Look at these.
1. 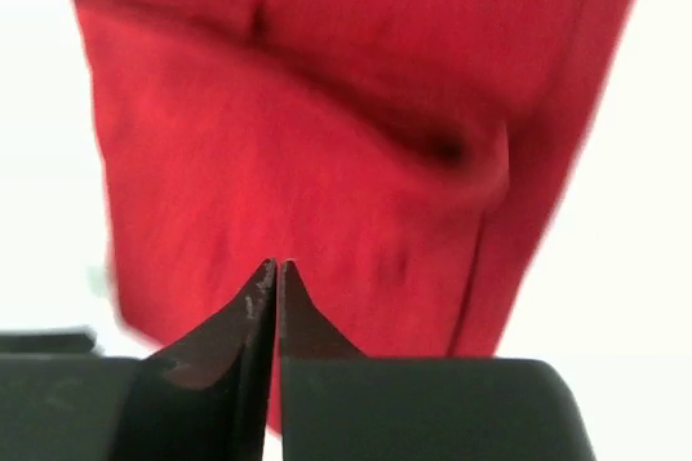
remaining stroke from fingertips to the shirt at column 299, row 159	3.4 in
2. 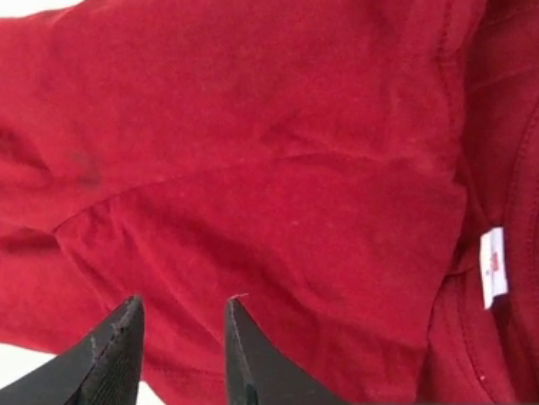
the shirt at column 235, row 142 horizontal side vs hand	right
